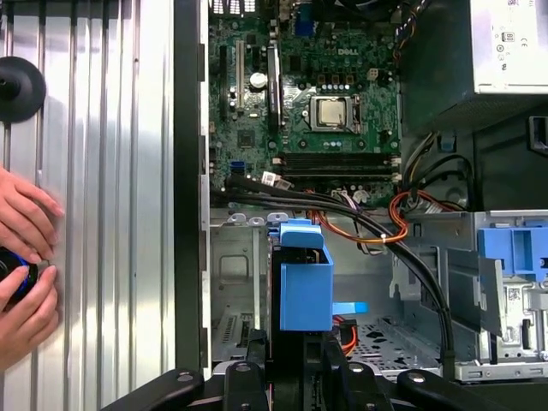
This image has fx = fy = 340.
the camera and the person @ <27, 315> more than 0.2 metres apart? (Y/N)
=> Y
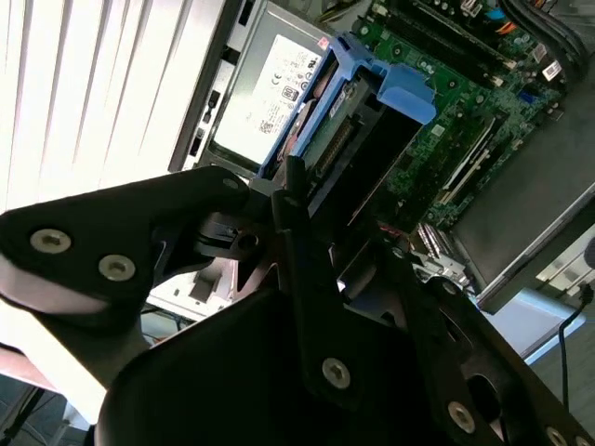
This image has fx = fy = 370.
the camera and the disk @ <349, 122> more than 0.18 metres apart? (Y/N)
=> N
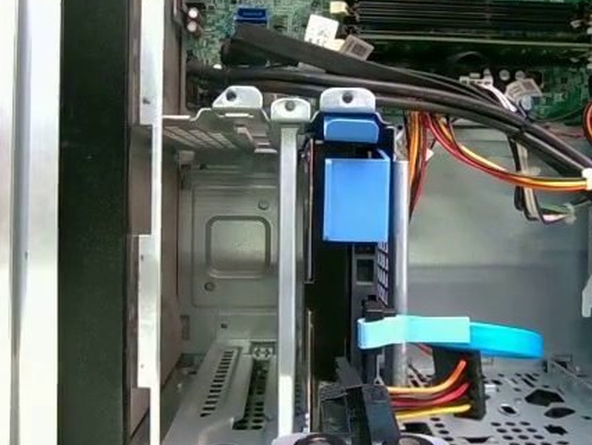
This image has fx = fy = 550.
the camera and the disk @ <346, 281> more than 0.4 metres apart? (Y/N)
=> N
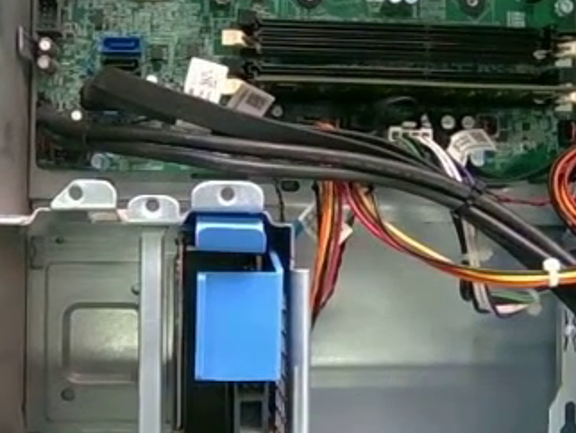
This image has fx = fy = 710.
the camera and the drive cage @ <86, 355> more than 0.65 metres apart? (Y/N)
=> N
